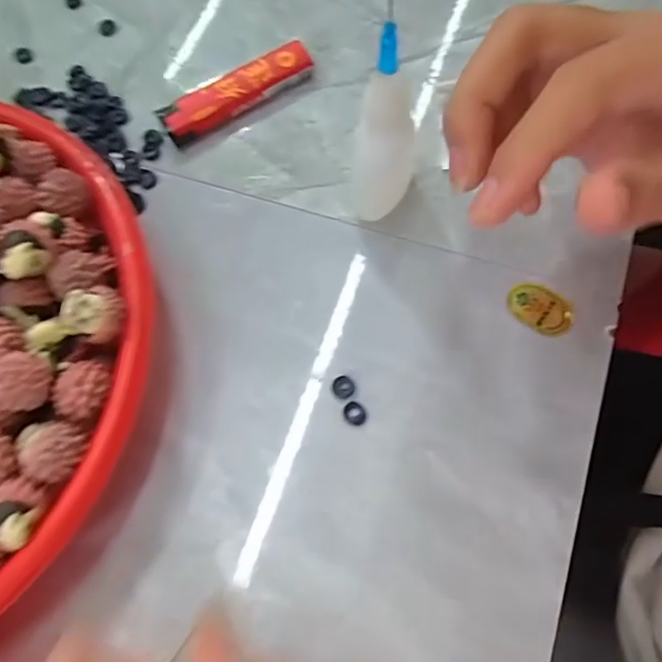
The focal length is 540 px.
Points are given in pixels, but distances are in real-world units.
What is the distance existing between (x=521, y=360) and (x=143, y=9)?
26.5cm

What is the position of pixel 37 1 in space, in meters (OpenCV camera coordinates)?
(-0.157, -0.176, 0.296)

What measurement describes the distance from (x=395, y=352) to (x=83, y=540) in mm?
138

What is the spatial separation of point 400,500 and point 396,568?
2.3 centimetres

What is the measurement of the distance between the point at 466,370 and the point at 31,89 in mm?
250

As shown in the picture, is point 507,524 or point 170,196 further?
point 170,196

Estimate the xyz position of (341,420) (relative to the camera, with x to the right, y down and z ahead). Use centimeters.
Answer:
(0.4, 3.5, 21.1)

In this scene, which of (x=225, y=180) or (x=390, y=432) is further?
(x=225, y=180)

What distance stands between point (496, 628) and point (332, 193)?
0.18 m

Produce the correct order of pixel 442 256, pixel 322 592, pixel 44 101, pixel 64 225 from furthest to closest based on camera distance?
pixel 44 101 > pixel 442 256 > pixel 64 225 > pixel 322 592

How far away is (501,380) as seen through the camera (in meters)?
0.22

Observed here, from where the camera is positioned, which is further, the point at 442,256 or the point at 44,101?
the point at 44,101

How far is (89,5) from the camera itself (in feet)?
0.97

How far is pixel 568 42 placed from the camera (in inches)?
6.06

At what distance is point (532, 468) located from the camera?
0.20m

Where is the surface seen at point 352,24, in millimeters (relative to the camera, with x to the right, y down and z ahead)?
(11, -157, 282)

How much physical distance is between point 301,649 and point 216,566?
0.134 feet

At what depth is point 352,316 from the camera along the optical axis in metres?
0.23

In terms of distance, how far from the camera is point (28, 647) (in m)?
0.19

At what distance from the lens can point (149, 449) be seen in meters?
0.21

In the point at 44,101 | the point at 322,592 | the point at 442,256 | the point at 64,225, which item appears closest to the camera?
the point at 322,592

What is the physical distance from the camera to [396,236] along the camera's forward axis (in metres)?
0.24

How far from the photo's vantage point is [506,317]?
222 millimetres
